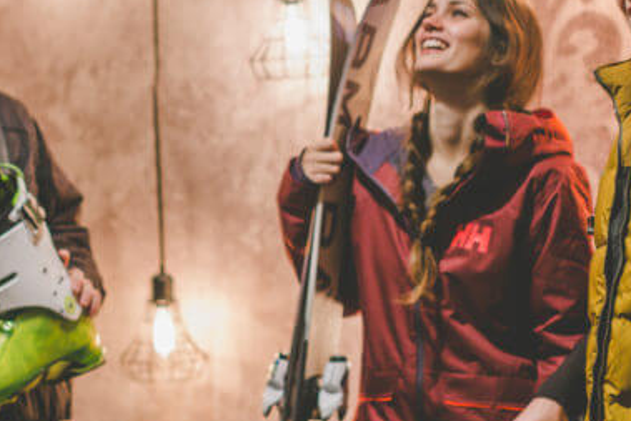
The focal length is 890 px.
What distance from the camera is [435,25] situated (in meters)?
1.83

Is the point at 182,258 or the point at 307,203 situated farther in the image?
the point at 182,258

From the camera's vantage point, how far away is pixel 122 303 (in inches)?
112

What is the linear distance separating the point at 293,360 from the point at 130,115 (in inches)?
49.0

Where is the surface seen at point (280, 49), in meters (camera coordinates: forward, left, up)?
(2.65, 0.11, 0.49)

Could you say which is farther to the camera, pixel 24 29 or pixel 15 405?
pixel 24 29

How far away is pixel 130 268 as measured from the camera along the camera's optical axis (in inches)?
111

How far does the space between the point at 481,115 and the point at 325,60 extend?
894 mm

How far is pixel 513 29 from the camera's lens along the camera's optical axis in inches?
71.6

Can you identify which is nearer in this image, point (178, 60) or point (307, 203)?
point (307, 203)

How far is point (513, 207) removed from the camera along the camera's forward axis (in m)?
1.72

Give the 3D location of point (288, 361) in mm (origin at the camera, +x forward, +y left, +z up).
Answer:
(1882, 56, -320)

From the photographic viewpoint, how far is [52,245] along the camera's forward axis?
1.80 m

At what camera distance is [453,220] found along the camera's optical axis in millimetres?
1783

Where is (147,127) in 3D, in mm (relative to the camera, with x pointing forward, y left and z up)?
(2793, 531, 263)

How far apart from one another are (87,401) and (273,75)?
3.95 feet

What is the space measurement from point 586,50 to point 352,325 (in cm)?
103

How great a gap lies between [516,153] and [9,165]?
1.02m

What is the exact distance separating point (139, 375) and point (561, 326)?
1.54 m

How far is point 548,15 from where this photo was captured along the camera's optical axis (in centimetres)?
245

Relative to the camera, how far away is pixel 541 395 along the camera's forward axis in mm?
1486
